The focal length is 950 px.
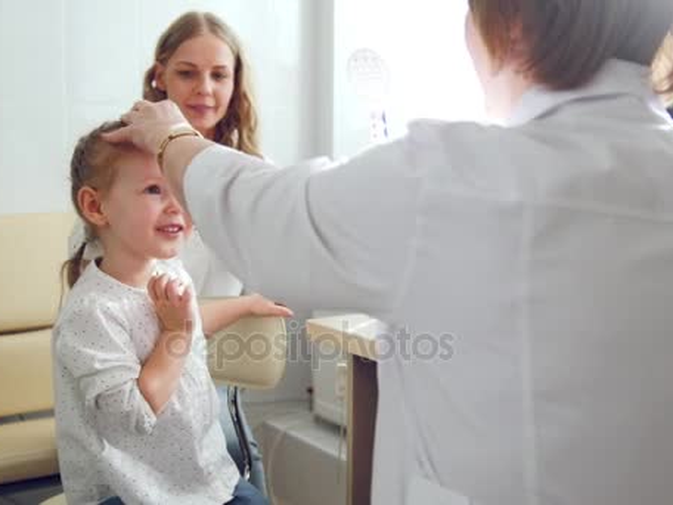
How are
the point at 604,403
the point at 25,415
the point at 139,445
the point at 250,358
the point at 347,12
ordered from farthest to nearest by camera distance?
the point at 347,12, the point at 25,415, the point at 250,358, the point at 139,445, the point at 604,403

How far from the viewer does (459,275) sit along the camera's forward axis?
0.92m

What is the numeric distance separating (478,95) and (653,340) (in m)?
2.02

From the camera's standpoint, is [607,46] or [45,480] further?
[45,480]

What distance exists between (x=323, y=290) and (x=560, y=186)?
254 millimetres

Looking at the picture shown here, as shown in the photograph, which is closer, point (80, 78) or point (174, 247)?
point (174, 247)

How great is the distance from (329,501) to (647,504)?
185 centimetres

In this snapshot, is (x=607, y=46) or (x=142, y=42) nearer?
(x=607, y=46)

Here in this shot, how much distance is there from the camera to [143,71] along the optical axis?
2.72m

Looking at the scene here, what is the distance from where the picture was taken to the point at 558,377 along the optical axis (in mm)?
915

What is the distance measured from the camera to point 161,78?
2113 millimetres

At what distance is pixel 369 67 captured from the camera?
2.65 m

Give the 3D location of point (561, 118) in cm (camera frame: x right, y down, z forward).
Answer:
(22, -13, 96)

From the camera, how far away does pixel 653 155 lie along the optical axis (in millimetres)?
936

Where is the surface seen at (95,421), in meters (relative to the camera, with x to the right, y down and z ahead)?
(-0.37, 0.26, 1.45)

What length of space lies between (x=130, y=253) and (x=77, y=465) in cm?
34

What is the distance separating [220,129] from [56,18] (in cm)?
74

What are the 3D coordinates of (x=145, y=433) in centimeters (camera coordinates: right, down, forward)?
(-29, 27, 144)

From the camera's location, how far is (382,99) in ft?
8.93

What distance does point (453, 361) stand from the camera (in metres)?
0.96

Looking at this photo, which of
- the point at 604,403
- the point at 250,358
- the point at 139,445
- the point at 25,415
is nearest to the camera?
the point at 604,403

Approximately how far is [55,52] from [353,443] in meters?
1.38

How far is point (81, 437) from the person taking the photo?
57.1 inches
